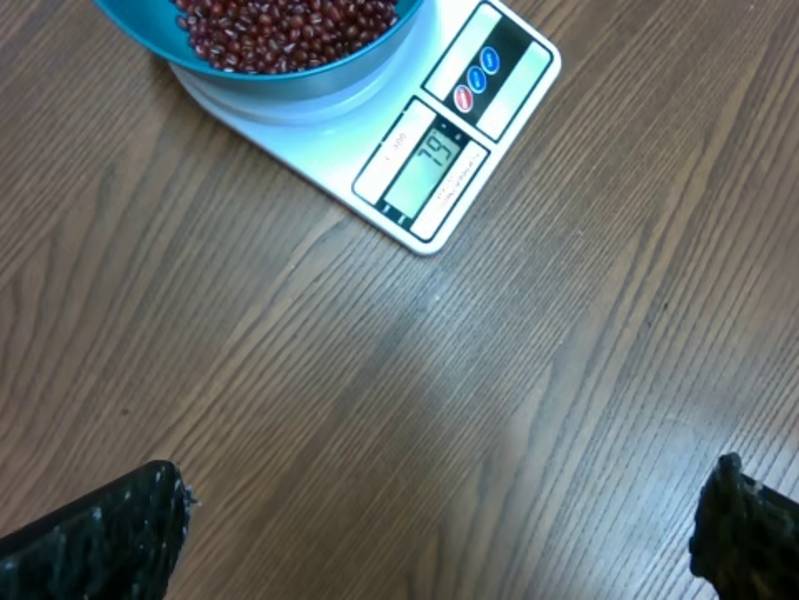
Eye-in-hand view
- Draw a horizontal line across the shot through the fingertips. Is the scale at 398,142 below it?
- no
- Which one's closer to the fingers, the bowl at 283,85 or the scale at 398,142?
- the bowl
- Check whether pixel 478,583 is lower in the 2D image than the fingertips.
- yes
